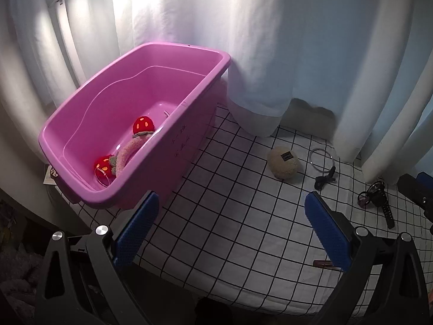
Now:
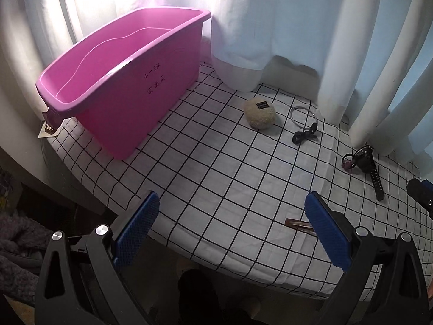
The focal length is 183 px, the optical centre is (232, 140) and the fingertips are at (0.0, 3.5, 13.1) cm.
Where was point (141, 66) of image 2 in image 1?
[169, 133]
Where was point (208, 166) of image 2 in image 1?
[240, 223]
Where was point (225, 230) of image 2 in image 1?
[263, 279]
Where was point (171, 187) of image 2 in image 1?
[207, 247]
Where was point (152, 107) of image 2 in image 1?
[178, 167]
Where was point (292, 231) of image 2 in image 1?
[319, 270]
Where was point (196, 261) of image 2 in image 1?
[238, 307]
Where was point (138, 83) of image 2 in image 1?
[166, 149]
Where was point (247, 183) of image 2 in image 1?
[278, 234]
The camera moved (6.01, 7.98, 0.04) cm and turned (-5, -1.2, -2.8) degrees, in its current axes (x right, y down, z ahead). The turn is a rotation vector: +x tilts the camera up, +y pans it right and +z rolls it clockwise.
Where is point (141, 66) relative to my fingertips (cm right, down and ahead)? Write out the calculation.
Match in image 1: (169, 133)
Lens distortion: too large to triangulate
Estimated depth ~ 23.9 cm
Right of the camera ~ -13.9 cm
Down from the camera ~ -11.4 cm
From the fingertips = (right, down, depth) - fingertips = (-13.9, -11.4, 23.9) - (0.0, 3.5, 13.1) = (-13.9, -14.9, 10.8) cm
Between the fingers? no
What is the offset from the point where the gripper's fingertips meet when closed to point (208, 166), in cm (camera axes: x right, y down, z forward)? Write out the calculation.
Match in image 1: (240, 223)
Lens distortion: too large to triangulate
Estimated depth ~ 33.6 cm
Right of the camera = (x - centre x) * depth / focal length = (208 - 232) * 33.6 / 183 = -4.4 cm
Down from the camera = (y - centre y) * depth / focal length = (166 - 140) * 33.6 / 183 = 4.8 cm
From the fingertips = (right, down, depth) - fingertips = (-4.4, 4.8, 33.6) - (0.0, 3.5, 13.1) = (-4.4, 1.3, 20.5) cm
Between the fingers? no
